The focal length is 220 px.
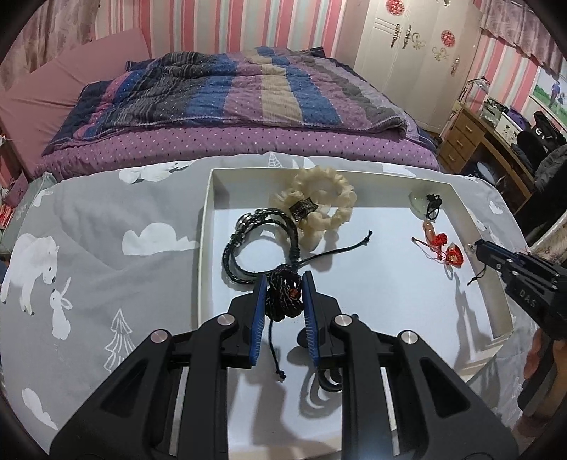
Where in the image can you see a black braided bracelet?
(245, 245)

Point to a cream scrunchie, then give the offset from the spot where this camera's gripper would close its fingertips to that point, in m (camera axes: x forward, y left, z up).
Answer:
[319,198], offset (0.066, -0.033, 0.060)

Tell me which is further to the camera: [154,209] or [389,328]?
[154,209]

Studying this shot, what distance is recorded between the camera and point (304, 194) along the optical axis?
20.0 cm

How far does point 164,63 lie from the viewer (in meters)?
1.034

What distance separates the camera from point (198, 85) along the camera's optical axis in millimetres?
938

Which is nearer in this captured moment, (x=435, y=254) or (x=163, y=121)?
(x=435, y=254)

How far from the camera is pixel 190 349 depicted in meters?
0.063

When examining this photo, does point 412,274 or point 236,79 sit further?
point 236,79

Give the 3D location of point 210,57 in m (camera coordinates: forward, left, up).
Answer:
(1.092, 0.490, 1.142)

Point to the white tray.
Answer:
(310, 419)

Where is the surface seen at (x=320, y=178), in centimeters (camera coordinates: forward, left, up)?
(20.1, -3.5, 4.5)

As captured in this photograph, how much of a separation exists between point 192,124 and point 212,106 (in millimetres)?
117

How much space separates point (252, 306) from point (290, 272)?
0.136 feet

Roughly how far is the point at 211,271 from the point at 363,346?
5.39 inches

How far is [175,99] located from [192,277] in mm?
1003

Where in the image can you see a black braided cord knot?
[283,300]

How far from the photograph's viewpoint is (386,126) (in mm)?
843

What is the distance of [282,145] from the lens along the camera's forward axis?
77.9cm

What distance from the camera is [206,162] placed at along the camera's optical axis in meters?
0.246

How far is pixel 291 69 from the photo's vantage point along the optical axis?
1210 millimetres
